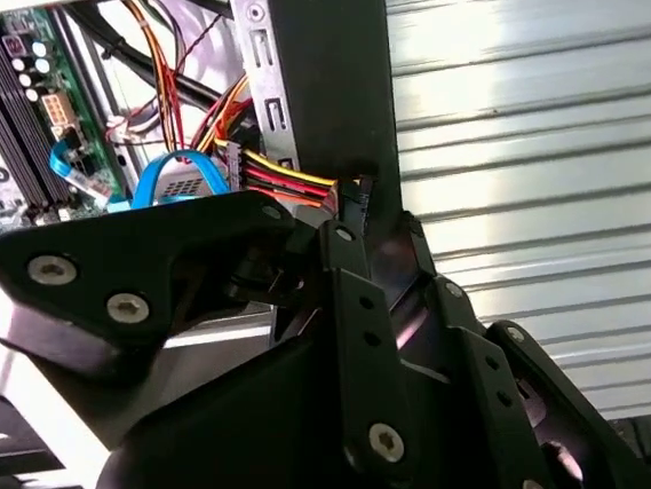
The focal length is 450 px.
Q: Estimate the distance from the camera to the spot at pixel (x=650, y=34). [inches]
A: about 11.9 inches
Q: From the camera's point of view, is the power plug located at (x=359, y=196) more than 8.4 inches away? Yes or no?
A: no
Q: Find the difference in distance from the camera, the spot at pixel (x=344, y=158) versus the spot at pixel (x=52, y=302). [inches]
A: about 4.0 inches
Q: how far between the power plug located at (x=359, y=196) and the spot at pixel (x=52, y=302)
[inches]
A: about 4.2 inches
